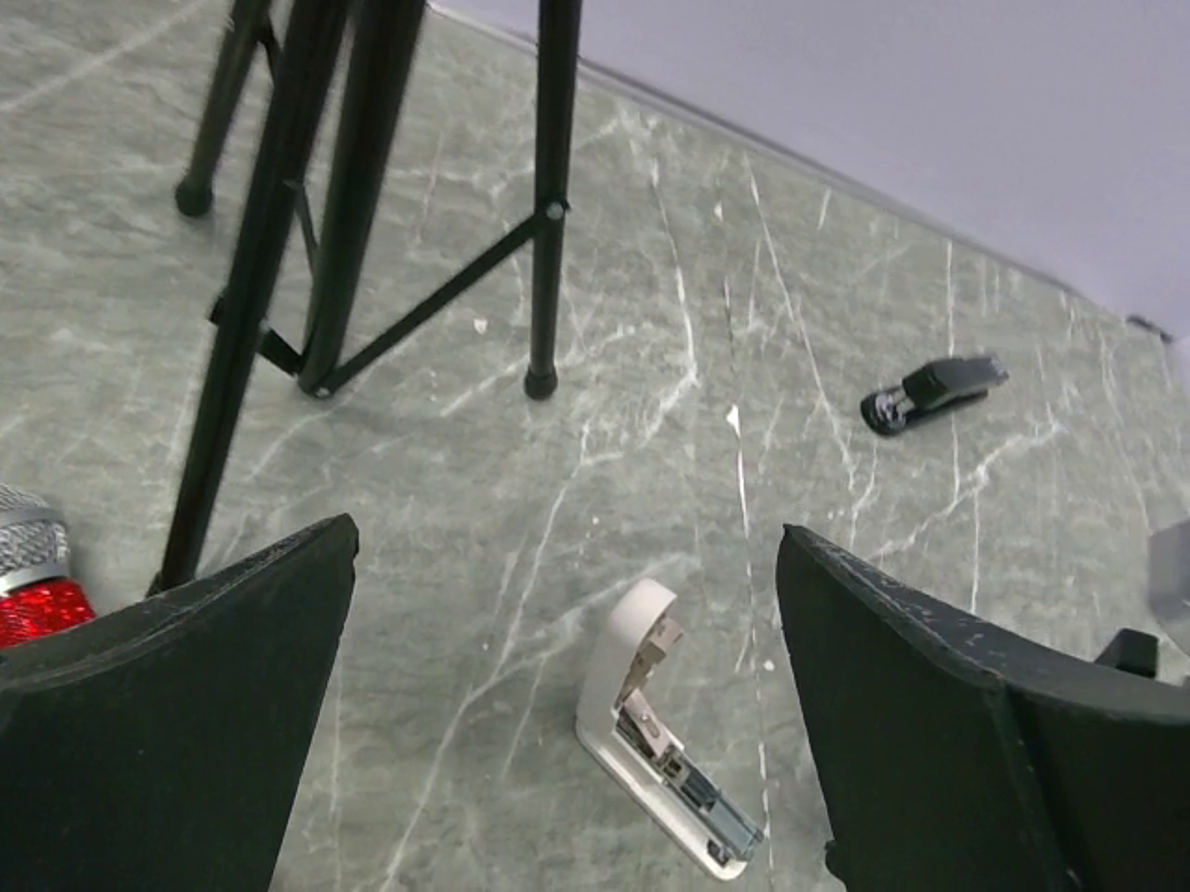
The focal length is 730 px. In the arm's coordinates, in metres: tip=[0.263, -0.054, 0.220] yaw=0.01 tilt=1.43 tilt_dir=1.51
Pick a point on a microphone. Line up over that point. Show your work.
Microphone: pixel (43, 603)
Where the gripper would land: (376, 713)
Gap right in the image ≈ -0.126 m
Gap up in the image ≈ 0.020 m
Image right, in the arm's axes = (cos(yaw), sin(yaw)) = (cos(0.01), sin(0.01)) = (1.000, 0.010)
Image up, in the arm's axes = (-sin(yaw), cos(yaw)) = (-0.010, 1.000)
Move = gap right × image right + gap up × image up = -0.126 × (1.000, 0.010) + 0.020 × (-0.010, 1.000) = (-0.126, 0.019) m
Goal = tip + move = (0.263, -0.054) + (-0.126, 0.019) = (0.137, -0.035) m
Length of the move = √((-0.126)² + 0.019²) = 0.127 m
Lined up before the move (within 0.02 m)? 0.127 ≥ 0.02, so no
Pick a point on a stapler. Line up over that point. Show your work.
Stapler: pixel (629, 742)
Where the gripper would land: (376, 713)
Gap right in the image ≈ 0.110 m
Gap up in the image ≈ -0.008 m
Image right, in the arm's axes = (cos(yaw), sin(yaw)) = (cos(0.01), sin(0.01)) = (1.000, 0.010)
Image up, in the arm's axes = (-sin(yaw), cos(yaw)) = (-0.010, 1.000)
Move = gap right × image right + gap up × image up = 0.110 × (1.000, 0.010) + (-0.008) × (-0.010, 1.000) = (0.110, -0.007) m
Goal = tip + move = (0.263, -0.054) + (0.110, -0.007) = (0.373, -0.061) m
Length of the move = √(0.110² + (-0.007)²) = 0.110 m
Lined up before the move (within 0.02 m)? 0.110 ≥ 0.02, so no
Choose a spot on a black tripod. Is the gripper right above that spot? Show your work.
Black tripod: pixel (385, 26)
Where the gripper would land: (376, 713)
Gap right in the image ≈ -0.058 m
Gap up in the image ≈ 0.142 m
Image right, in the arm's axes = (cos(yaw), sin(yaw)) = (cos(0.01), sin(0.01)) = (1.000, 0.010)
Image up, in the arm's axes = (-sin(yaw), cos(yaw)) = (-0.010, 1.000)
Move = gap right × image right + gap up × image up = -0.058 × (1.000, 0.010) + 0.142 × (-0.010, 1.000) = (-0.059, 0.141) m
Goal = tip + move = (0.263, -0.054) + (-0.059, 0.141) = (0.204, 0.087) m
Length of the move = √((-0.059)² + 0.141²) = 0.153 m
Lined up (within 0.02 m)? 0.153 ≥ 0.02, so no
